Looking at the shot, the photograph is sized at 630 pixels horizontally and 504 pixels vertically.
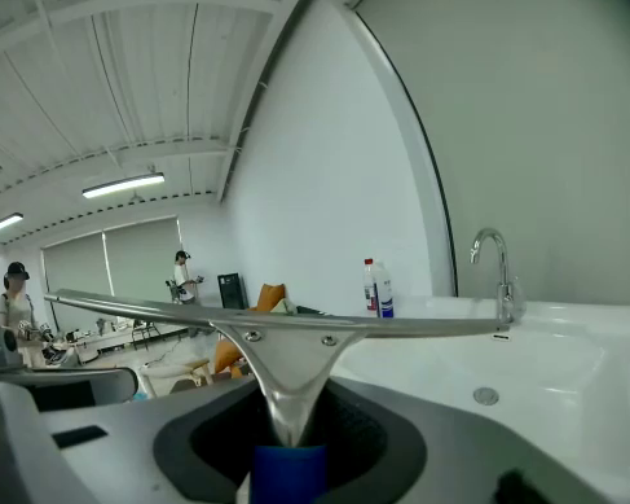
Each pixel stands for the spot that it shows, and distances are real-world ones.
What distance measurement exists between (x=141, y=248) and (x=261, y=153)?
3.477 meters

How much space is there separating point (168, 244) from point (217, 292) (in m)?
1.520

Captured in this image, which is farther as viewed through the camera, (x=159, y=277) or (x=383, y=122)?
(x=159, y=277)

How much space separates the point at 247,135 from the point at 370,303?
2.481 meters

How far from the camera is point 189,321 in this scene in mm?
103

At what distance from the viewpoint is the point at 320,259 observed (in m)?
1.314

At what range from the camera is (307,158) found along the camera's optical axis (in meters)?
1.264

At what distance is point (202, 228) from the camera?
382.9 centimetres

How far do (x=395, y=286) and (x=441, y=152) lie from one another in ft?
2.033

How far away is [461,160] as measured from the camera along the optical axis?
687 millimetres

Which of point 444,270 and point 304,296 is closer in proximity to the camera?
point 444,270

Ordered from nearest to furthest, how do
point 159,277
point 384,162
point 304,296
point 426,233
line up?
point 426,233
point 384,162
point 304,296
point 159,277

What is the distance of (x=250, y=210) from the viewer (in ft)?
8.346

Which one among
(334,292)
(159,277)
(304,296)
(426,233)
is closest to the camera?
(426,233)

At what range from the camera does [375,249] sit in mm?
906

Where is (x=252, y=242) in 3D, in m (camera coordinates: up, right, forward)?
(0.139, -0.862, 2.650)

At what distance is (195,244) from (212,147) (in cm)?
221.3

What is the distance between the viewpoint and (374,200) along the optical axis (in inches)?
34.34

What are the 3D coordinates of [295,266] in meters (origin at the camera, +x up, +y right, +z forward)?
(-0.119, -0.163, 1.643)

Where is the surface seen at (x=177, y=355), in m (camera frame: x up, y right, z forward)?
(-1.653, -2.237, 2.452)

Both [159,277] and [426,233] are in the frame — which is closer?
[426,233]

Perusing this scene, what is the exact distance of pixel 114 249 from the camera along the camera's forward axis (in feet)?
9.627
